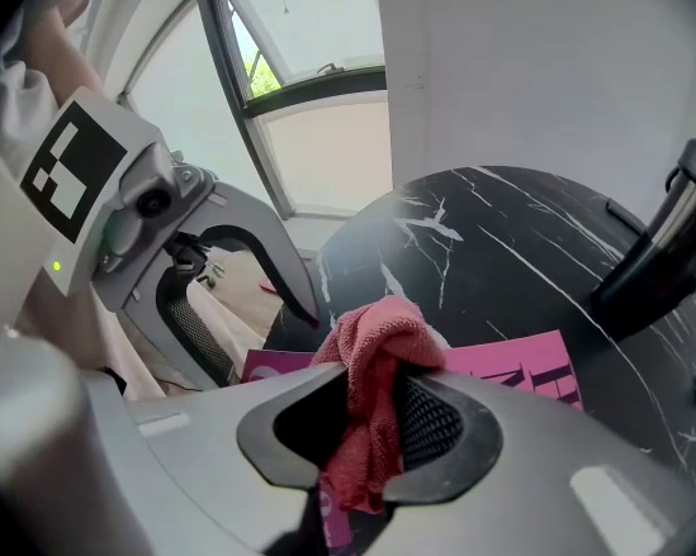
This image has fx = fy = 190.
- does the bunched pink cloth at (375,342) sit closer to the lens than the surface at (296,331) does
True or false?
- True
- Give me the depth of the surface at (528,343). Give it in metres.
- 0.098m
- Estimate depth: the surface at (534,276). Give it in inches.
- 6.0in
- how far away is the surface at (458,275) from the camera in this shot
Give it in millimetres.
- 178mm
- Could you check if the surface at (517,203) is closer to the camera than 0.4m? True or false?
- True
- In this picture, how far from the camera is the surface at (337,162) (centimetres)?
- 103.4cm
